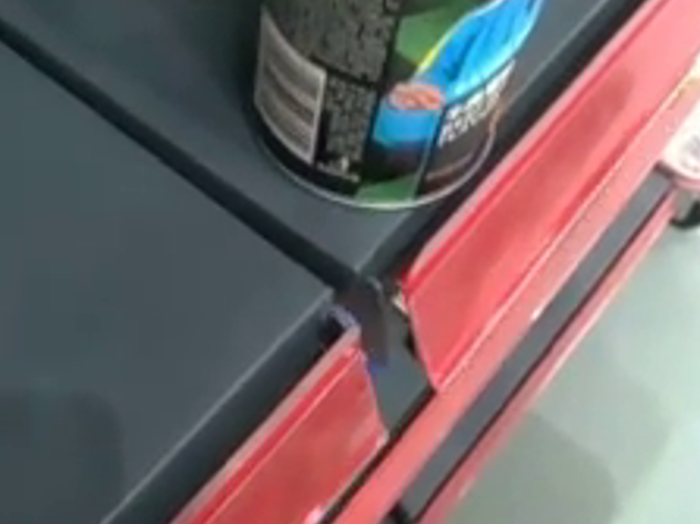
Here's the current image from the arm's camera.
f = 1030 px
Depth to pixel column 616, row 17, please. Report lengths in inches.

Roughly 12.5 inches from the viewpoint.

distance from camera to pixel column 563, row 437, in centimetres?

Maybe 127.9 centimetres.

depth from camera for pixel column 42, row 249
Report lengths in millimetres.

Pixel column 42, row 249 sits about 252 millimetres away.

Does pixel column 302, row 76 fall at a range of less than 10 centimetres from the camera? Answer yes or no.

No

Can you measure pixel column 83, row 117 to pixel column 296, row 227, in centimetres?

Roughly 6.6 centimetres in a straight line.

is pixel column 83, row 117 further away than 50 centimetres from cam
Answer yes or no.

No

